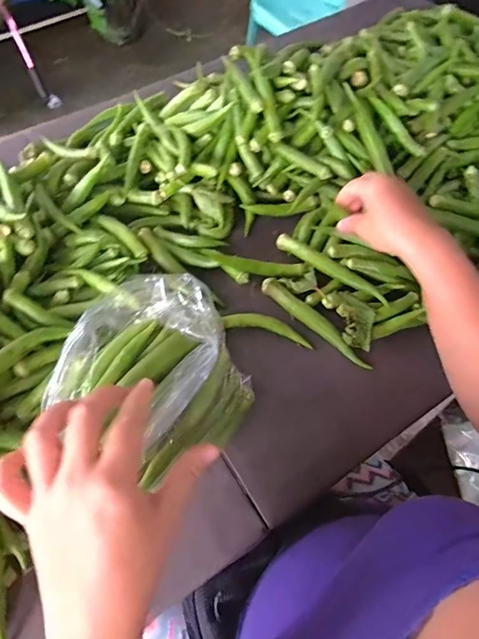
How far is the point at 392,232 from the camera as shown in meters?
0.444

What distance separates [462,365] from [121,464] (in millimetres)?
353

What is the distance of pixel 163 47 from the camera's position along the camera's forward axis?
6.537ft

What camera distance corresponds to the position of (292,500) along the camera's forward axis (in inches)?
17.59

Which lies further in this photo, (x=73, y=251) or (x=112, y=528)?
(x=73, y=251)

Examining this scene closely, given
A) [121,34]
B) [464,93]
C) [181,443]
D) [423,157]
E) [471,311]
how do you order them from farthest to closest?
[121,34], [464,93], [423,157], [471,311], [181,443]

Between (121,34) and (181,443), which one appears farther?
(121,34)

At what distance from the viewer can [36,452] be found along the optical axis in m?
0.244

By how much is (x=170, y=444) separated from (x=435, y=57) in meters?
0.670

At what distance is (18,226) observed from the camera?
494 millimetres

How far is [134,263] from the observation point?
543mm

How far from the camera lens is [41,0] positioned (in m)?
1.747

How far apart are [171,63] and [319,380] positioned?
2.081 metres

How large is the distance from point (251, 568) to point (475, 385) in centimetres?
30.6

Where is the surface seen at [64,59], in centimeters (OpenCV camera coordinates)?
(-83.9, -124.5, 196.2)

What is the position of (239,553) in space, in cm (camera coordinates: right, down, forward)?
(0.0, 24.1, 41.8)

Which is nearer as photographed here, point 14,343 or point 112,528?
point 112,528

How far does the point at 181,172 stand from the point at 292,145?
16.5 centimetres

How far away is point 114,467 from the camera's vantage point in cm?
23.3

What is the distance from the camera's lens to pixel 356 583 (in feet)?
1.033

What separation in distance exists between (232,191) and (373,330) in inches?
11.69

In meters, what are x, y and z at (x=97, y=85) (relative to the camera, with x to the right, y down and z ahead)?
(-0.716, -1.181, 2.072)

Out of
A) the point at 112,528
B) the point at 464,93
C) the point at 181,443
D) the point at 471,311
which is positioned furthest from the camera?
the point at 464,93
